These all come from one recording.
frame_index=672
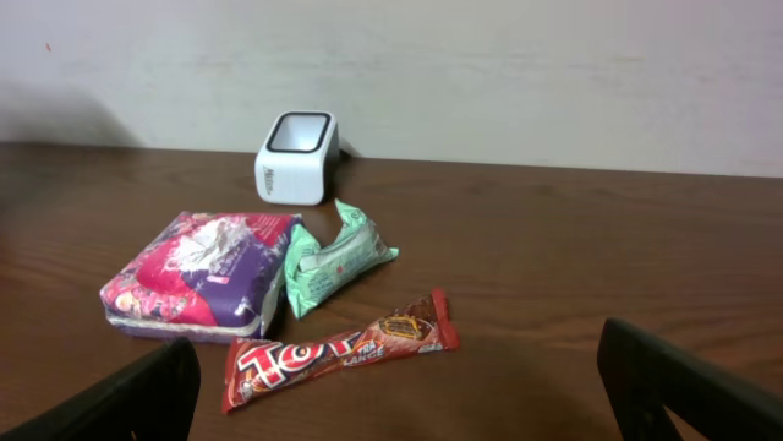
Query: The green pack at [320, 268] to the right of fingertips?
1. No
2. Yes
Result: 1.
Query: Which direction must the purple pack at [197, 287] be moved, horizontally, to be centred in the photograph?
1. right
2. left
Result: 1.
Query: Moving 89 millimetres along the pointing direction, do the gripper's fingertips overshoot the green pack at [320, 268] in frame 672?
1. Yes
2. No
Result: 2.
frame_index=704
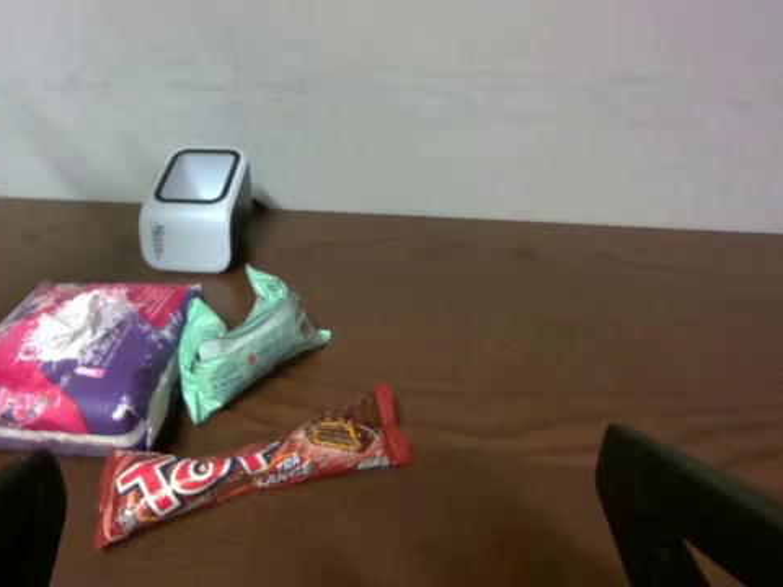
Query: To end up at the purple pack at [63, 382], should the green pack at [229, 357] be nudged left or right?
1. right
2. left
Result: 2.
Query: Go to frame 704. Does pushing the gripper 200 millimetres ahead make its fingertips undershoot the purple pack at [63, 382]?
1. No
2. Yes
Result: 1.
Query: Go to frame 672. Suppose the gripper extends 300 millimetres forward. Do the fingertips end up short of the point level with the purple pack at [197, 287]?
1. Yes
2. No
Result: 2.
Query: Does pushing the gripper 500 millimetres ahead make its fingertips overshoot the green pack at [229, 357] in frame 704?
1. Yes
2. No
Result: 1.
